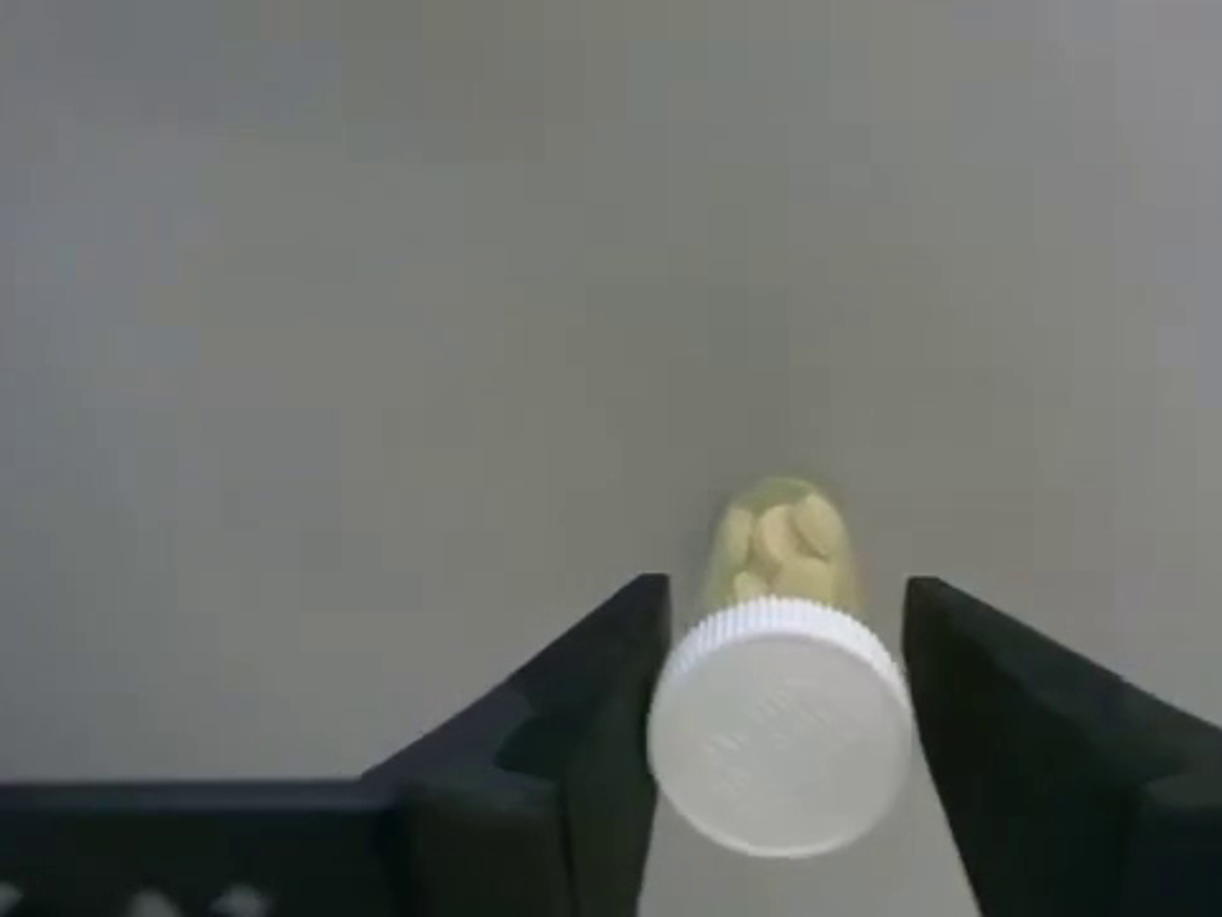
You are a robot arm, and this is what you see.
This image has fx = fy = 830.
1. How far away does the white cap sit from the point where this was shot? [m]
Somewhere near 0.081 metres.
2. Edge to edge, how wide is the white cap? [m]
Looks like 0.025 metres.
